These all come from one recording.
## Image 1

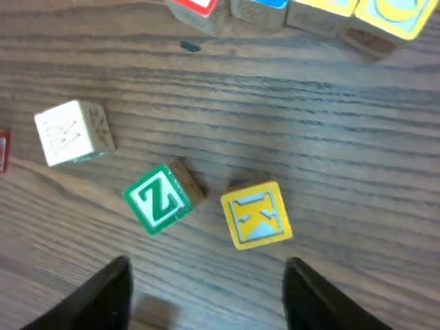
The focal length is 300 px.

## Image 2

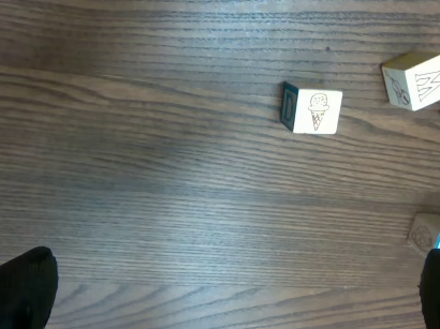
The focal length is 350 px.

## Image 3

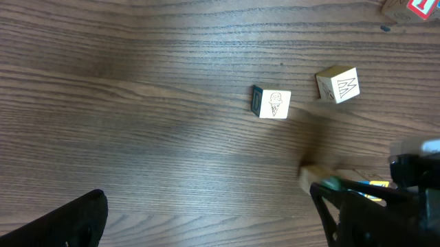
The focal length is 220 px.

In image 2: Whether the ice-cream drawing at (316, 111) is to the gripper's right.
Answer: yes
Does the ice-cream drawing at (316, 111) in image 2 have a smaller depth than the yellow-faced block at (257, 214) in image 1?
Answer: no
